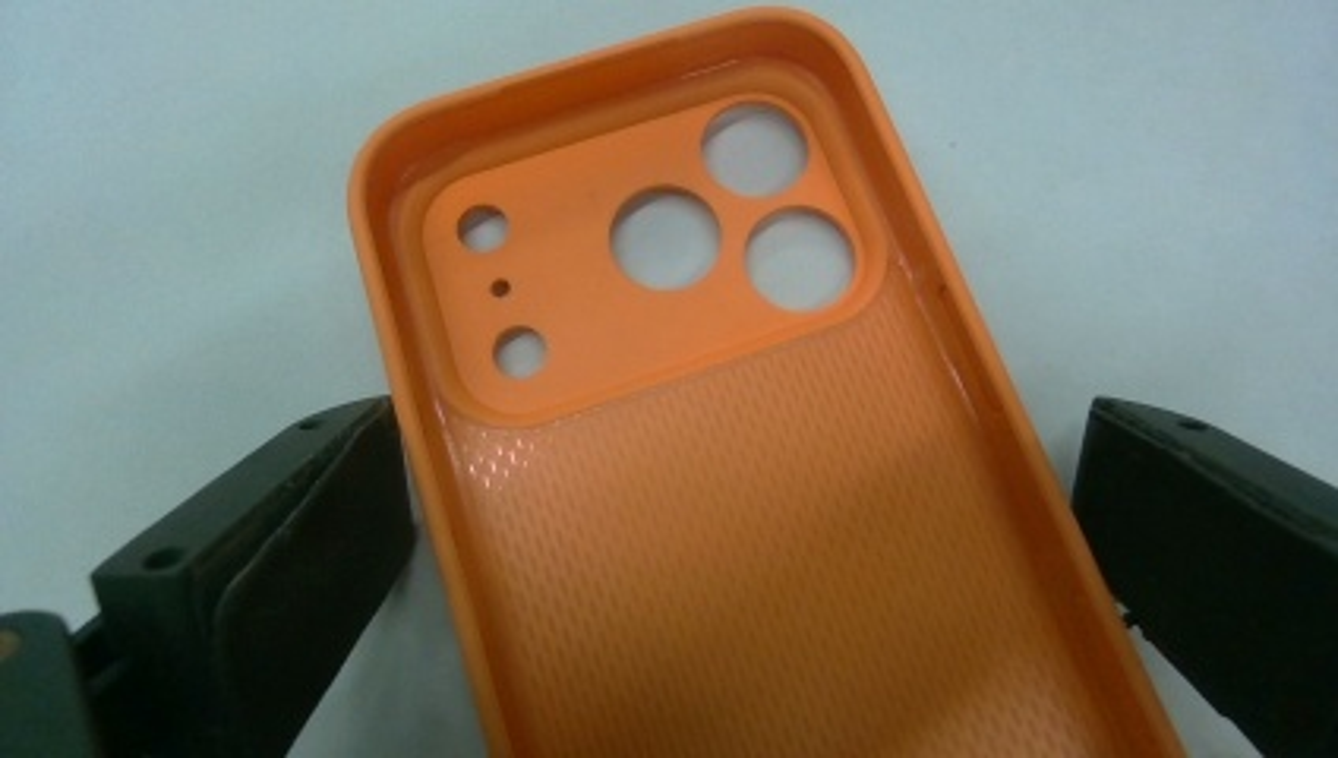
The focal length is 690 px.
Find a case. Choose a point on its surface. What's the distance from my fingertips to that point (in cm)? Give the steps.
Where the fingertips would meet: at (728, 424), depth ≈ 11.4 cm
Case: at (758, 522), depth ≈ 9.5 cm
Forward = object depth − fingertip depth = 9.5 − 11.4 = -1.9 cm
Right of the fingertips ≈ 0.3 cm
Down from the fingertips ≈ 1.2 cm
Straight-line distance = √(forward² + right² + down²) = √((-1.9)² + 0.3² + 1.2²) = 2.3 cm
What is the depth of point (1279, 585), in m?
0.060
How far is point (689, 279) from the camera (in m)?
0.106
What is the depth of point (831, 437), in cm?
9.7
